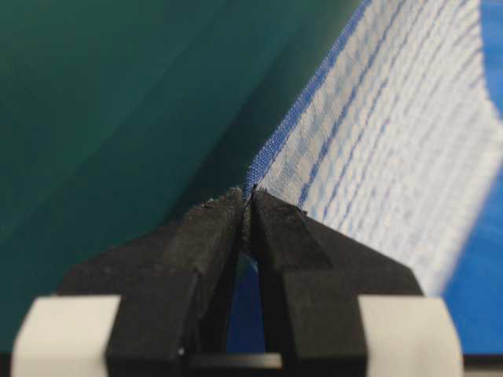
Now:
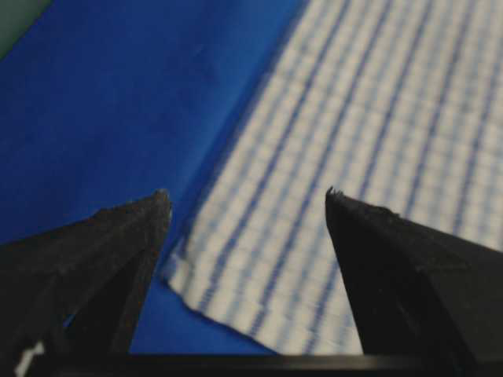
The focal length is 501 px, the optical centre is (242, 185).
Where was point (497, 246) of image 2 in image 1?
out of view
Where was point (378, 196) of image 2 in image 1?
out of view
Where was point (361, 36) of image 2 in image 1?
out of view
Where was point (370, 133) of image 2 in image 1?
out of view
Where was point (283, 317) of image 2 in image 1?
out of view
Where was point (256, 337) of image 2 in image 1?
out of view
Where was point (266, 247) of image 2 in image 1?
out of view
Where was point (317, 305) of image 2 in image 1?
out of view
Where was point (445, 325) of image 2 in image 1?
on the gripper
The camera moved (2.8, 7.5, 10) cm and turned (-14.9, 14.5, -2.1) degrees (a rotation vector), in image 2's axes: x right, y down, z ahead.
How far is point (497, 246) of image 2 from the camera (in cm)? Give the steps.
Match in image 1: out of view, so can't triangulate
Depth by eye ~ 26.7 cm
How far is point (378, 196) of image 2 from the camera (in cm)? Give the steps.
Match in image 1: out of view, so can't triangulate
Depth by eye ~ 28.3 cm
